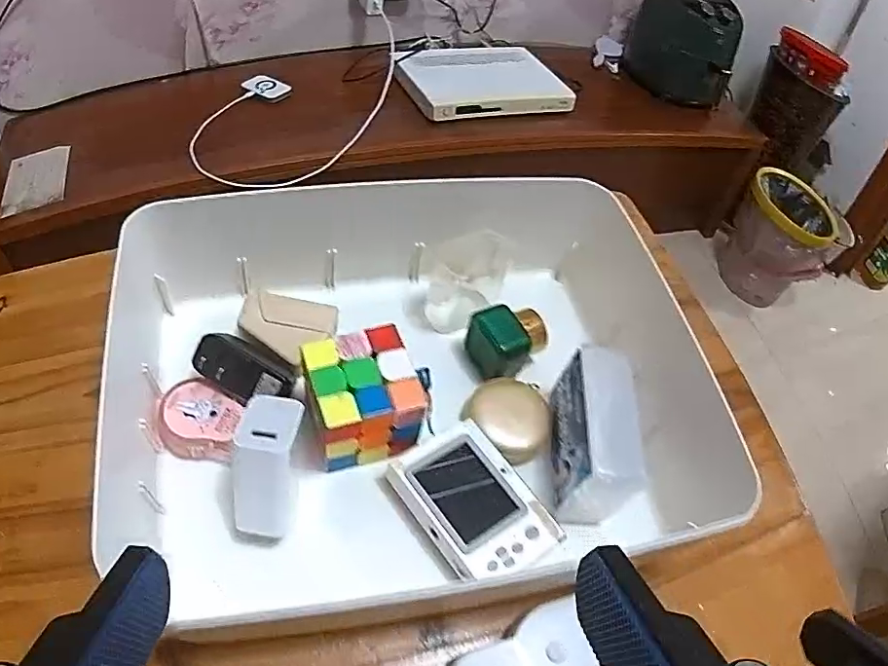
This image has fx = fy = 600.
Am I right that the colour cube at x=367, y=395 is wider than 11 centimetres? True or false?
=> false
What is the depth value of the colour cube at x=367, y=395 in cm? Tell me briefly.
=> The distance between the lens and the colour cube at x=367, y=395 is 30.0 centimetres.
